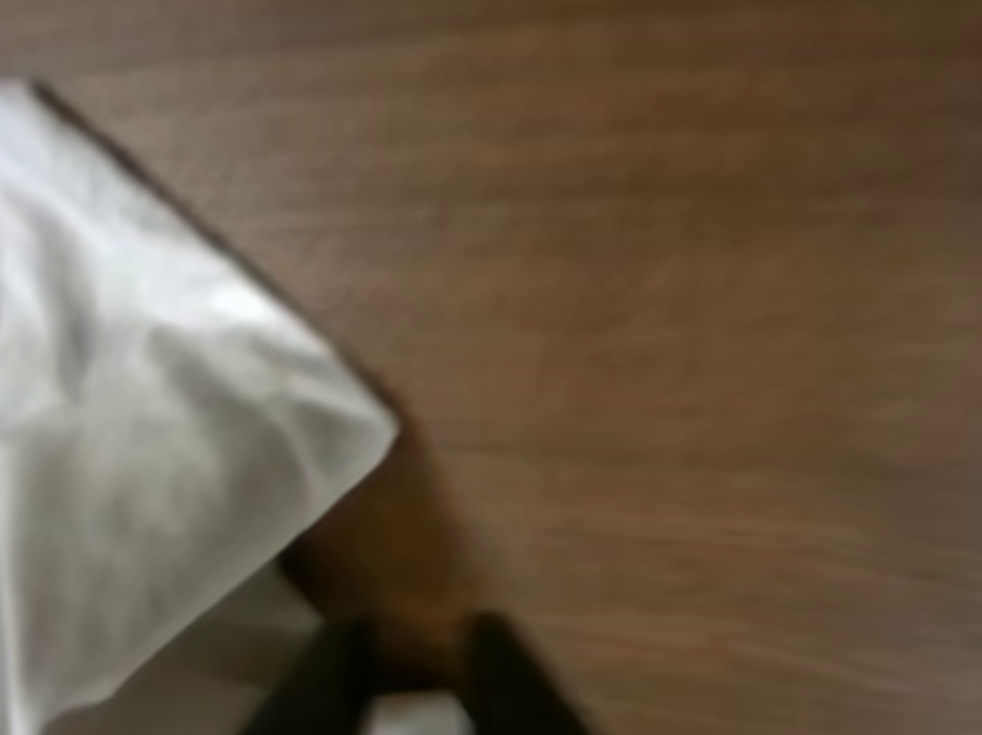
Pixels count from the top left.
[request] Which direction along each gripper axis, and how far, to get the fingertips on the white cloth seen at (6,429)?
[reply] 12.5 cm to the left / 4.7 cm down / 13.3 cm forward
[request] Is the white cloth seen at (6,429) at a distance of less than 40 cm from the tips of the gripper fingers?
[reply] yes
